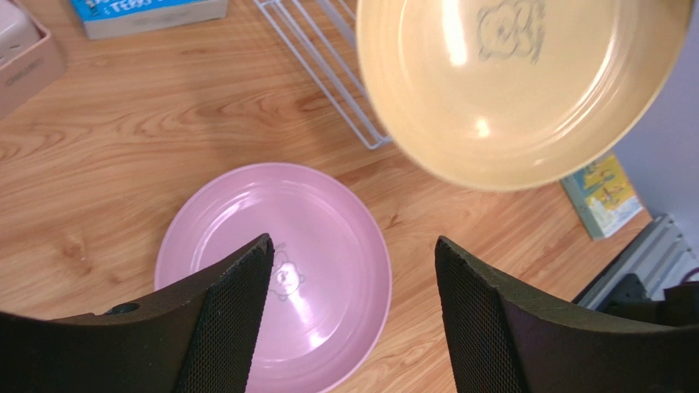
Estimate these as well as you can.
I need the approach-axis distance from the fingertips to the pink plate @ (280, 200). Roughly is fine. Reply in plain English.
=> Roughly 129 mm ahead of the tips.
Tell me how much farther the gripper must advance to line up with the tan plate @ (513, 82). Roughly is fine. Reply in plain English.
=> 131 mm or so.
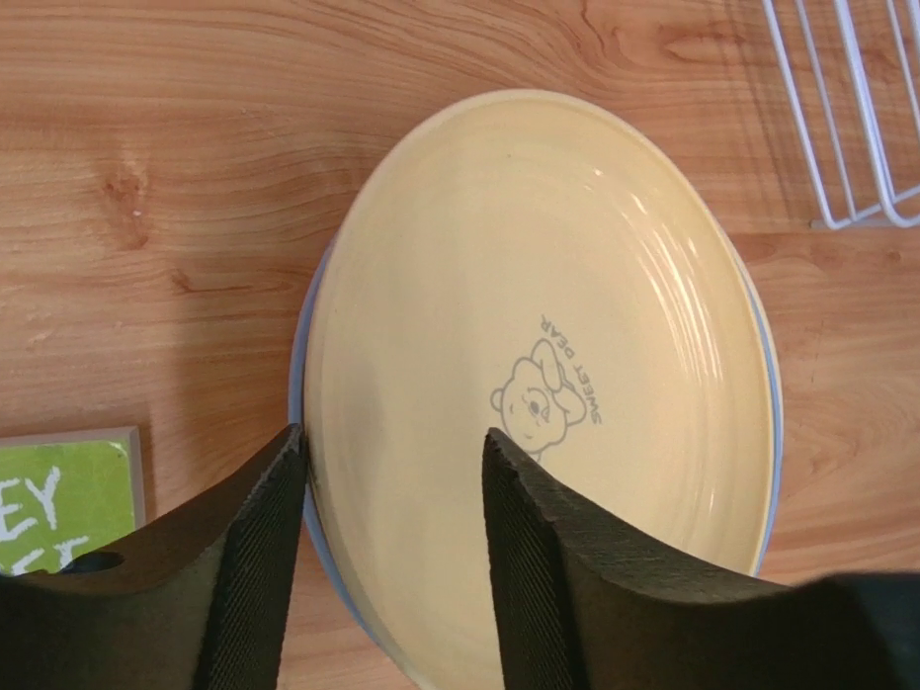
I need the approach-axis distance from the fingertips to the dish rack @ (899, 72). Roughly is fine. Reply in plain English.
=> Roughly 251 mm ahead of the tips.
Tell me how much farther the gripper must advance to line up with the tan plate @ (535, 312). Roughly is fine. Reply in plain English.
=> 83 mm or so.
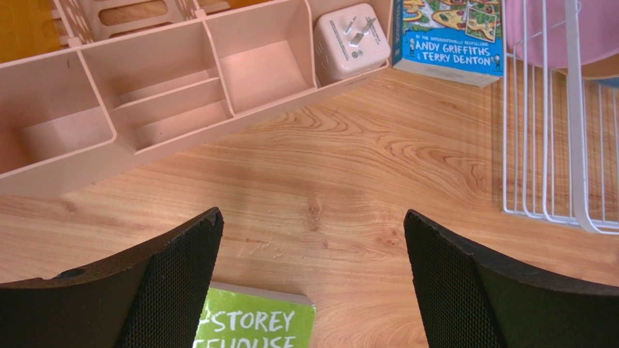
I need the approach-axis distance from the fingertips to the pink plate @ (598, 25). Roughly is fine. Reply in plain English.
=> Roughly 239 mm ahead of the tips.
